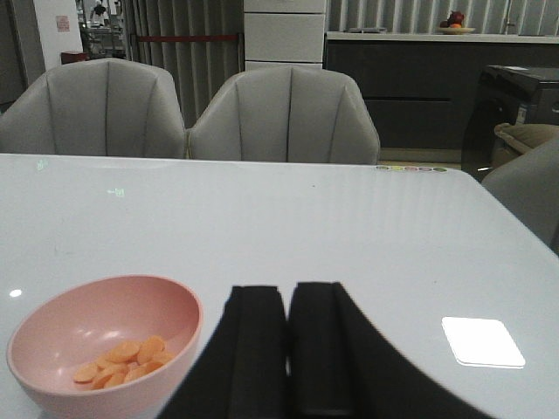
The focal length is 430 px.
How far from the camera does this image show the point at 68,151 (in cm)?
116.4

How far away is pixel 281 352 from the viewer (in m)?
0.084

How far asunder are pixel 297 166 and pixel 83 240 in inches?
17.15

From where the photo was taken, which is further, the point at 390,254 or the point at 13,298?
the point at 390,254

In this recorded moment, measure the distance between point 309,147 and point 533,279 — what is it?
2.324 feet

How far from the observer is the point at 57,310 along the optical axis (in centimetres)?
31.4

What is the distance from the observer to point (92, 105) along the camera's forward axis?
45.87 inches

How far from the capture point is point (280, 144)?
1.158 m

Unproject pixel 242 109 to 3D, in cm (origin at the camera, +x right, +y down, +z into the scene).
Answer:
(-9.1, -23.7, 113.1)

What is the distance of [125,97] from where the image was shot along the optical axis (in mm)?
1152

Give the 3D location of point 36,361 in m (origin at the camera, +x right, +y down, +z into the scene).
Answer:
(-0.162, 0.109, 0.292)

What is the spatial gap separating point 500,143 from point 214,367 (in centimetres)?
174.2

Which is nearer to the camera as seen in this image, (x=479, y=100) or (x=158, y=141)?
(x=158, y=141)

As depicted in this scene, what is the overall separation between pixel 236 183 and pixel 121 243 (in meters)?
0.258

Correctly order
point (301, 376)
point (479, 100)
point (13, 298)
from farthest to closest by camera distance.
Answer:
point (479, 100)
point (13, 298)
point (301, 376)

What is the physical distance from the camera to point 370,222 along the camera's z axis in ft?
2.060

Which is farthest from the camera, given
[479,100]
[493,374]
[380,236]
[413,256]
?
[479,100]

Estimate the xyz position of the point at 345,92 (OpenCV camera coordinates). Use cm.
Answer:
(17.3, -26.9, 108.8)

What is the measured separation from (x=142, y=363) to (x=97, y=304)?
0.061 meters

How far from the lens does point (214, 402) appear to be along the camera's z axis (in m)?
0.067

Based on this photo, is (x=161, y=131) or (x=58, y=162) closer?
(x=58, y=162)

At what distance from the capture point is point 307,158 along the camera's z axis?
3.737ft

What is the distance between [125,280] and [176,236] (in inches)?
8.28
